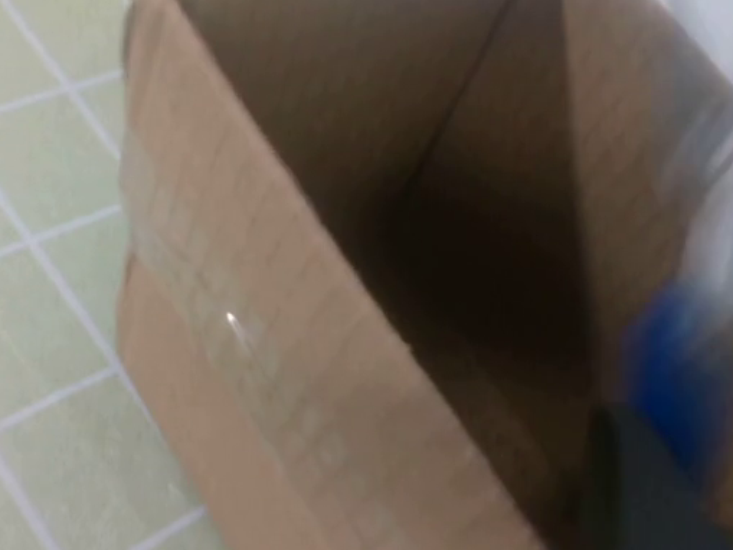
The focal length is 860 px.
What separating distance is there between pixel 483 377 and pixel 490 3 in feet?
0.40

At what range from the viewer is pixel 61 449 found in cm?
24.2

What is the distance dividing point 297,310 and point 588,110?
114mm

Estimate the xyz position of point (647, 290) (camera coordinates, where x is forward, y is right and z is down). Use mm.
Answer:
(230, 75, 4)

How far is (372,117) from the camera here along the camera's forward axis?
0.724 feet

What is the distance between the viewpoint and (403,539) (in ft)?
0.45

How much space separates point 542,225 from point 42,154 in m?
0.16

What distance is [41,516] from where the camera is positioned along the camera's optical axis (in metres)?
0.23

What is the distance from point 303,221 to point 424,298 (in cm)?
16.2

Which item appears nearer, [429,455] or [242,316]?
[429,455]

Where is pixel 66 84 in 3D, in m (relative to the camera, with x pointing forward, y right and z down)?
(0.308, -0.104, -0.066)

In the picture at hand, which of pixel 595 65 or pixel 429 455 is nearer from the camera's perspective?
pixel 429 455

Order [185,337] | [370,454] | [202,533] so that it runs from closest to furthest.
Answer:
[370,454]
[185,337]
[202,533]

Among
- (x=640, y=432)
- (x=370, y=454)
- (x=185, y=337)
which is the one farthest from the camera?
(x=185, y=337)

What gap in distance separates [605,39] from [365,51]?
59 millimetres

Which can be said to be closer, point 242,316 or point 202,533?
point 242,316

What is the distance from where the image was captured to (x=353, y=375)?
133 millimetres

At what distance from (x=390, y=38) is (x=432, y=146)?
64 mm

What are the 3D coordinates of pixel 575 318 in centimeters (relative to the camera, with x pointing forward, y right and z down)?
(25.3, 6.1, 1.3)

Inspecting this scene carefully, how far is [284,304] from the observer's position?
14.4cm

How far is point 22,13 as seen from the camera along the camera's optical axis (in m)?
0.32

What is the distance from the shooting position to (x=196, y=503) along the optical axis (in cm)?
24.7

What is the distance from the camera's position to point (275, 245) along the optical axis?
139 millimetres
